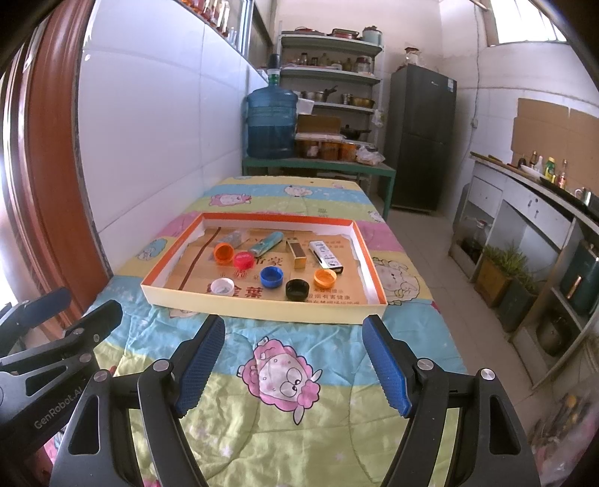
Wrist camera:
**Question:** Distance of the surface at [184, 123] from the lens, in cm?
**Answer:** Around 47.1 centimetres.

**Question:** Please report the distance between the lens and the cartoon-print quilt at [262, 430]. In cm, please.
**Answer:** Around 15.0 centimetres.

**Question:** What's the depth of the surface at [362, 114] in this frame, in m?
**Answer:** Around 1.973 metres.

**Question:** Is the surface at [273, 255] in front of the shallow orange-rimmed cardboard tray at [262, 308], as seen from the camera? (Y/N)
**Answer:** N.

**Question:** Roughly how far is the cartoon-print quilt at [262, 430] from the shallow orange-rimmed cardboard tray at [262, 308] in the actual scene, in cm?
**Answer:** Around 12.8 centimetres.

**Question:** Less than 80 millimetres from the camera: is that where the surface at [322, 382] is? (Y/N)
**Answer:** N.

